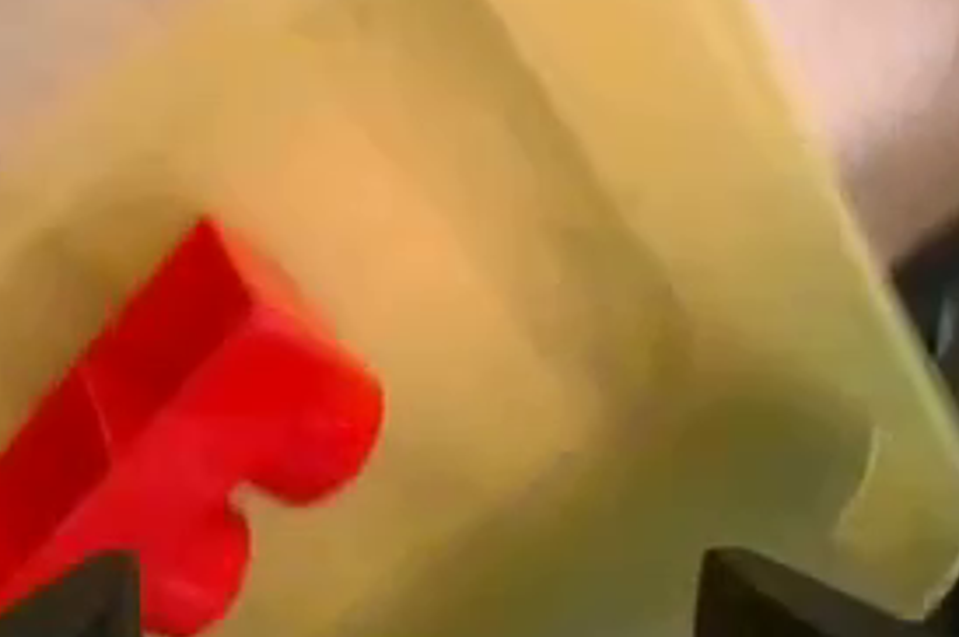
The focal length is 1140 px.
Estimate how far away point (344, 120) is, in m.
0.179
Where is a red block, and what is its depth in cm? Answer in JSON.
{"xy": [180, 428], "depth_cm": 15.3}
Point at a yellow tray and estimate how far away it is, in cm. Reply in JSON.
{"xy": [687, 236], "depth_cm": 18.4}
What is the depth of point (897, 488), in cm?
16.6
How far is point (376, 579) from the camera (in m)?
0.222
